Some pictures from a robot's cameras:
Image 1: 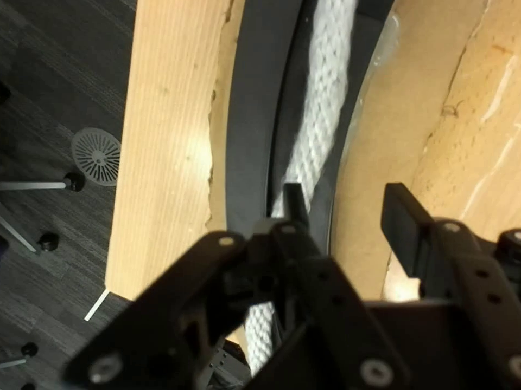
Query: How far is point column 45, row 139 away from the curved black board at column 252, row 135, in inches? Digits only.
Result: 58.3
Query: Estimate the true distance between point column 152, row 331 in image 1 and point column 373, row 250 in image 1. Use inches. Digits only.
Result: 7.6
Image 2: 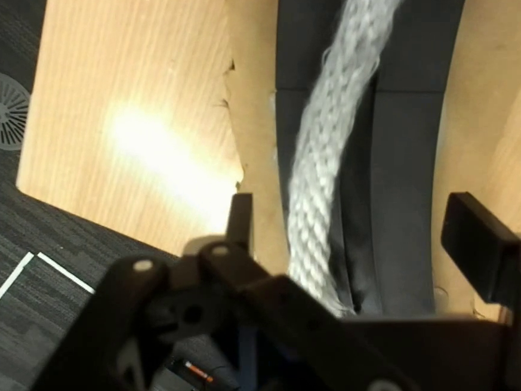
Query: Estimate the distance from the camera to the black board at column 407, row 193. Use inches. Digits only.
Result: 7.1
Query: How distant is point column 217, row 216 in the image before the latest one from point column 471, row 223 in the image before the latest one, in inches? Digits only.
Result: 7.3
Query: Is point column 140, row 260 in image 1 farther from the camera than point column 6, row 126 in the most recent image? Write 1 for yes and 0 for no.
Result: 0
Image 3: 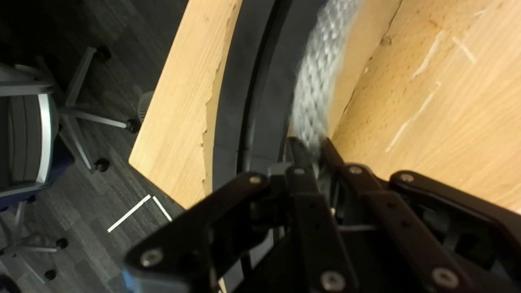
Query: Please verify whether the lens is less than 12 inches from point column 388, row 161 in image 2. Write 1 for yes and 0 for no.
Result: 1
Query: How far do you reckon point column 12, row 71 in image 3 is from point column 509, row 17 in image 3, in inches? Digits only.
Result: 57.6
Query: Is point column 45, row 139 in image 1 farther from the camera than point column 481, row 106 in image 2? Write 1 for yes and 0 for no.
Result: 1
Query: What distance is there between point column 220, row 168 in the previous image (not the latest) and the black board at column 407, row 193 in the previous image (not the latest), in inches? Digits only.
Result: 4.9
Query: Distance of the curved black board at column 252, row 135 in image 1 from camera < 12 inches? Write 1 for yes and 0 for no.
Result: 1
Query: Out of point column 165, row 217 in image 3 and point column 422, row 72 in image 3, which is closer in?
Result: point column 422, row 72 in image 3
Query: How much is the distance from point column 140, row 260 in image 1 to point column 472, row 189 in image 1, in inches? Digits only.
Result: 11.6
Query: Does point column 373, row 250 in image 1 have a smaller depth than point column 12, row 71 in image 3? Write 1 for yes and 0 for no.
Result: 1
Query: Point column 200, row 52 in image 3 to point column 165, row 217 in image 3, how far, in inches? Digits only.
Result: 58.0
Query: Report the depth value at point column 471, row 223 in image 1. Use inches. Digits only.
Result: 11.2
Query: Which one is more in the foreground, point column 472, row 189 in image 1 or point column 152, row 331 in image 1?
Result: point column 152, row 331 in image 1
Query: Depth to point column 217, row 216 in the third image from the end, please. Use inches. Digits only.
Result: 10.2
